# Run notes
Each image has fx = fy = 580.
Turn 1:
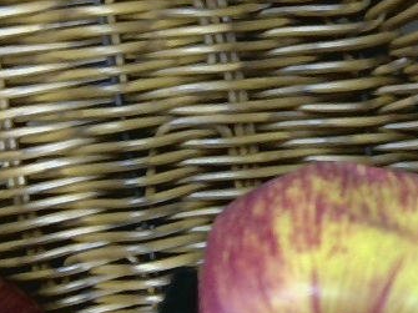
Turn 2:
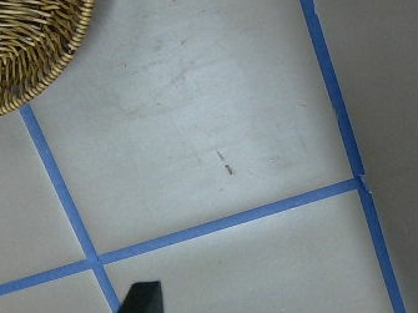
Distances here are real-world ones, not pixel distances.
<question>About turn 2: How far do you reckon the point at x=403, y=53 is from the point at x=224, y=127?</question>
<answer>about 15.6 cm</answer>
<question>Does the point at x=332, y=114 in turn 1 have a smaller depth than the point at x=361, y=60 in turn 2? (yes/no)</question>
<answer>yes</answer>
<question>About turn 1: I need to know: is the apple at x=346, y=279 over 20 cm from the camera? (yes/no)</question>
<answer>no</answer>
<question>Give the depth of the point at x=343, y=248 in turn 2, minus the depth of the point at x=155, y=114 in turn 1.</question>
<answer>34.1 cm</answer>
